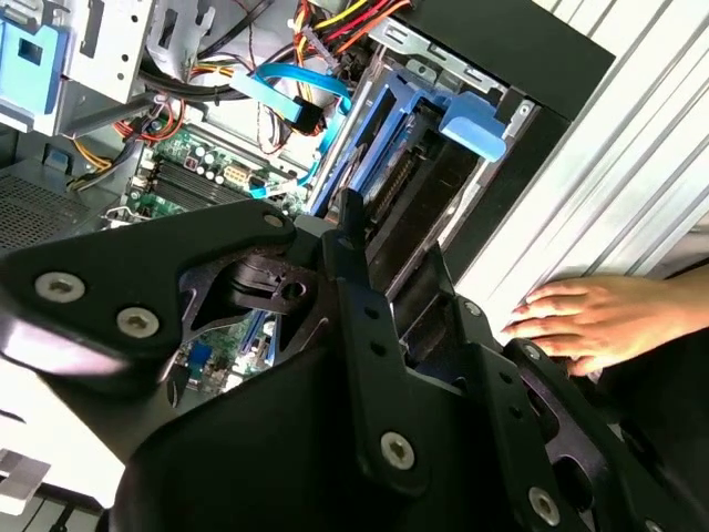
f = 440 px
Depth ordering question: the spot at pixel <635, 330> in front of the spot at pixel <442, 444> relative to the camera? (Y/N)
N
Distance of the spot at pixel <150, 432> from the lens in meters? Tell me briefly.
About 0.064 metres.
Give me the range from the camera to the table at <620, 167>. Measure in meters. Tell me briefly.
Maybe 0.424 metres.
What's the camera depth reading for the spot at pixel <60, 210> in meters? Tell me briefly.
Approximately 0.371 metres.
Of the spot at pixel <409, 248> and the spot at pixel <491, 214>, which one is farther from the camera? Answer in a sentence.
That would be the spot at pixel <491, 214>.
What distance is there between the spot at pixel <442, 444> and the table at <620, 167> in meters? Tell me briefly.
Around 0.443 metres, point to point.
